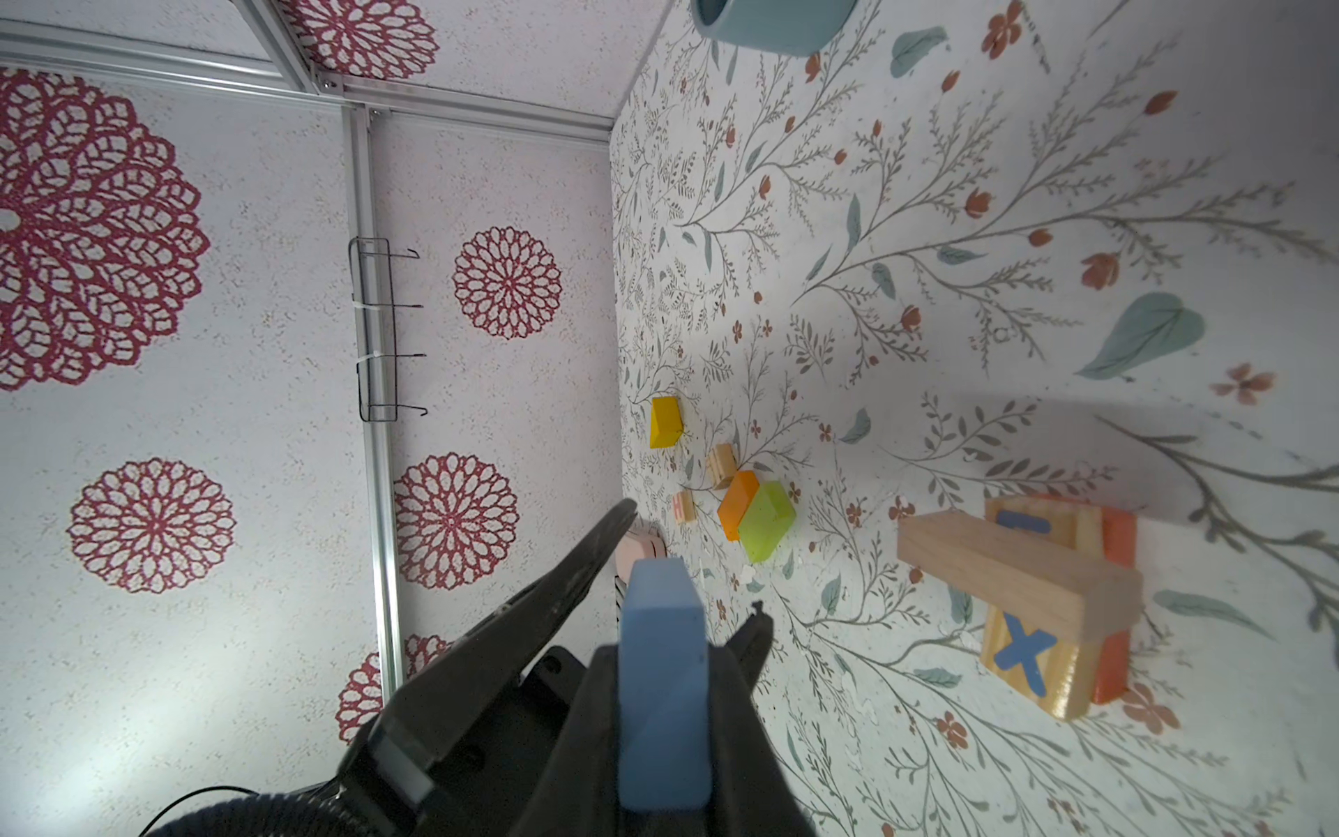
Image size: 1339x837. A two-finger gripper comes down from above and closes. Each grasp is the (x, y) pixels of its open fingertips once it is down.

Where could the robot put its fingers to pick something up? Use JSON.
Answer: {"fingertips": [[1035, 455], [1043, 635]]}

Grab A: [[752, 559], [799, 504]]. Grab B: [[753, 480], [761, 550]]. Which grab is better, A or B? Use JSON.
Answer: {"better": "A", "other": "too_narrow"}

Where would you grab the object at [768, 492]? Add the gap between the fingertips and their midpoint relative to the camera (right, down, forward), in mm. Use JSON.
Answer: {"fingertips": [[751, 458], [763, 574]], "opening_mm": 86, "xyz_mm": [73, 81, 374]}

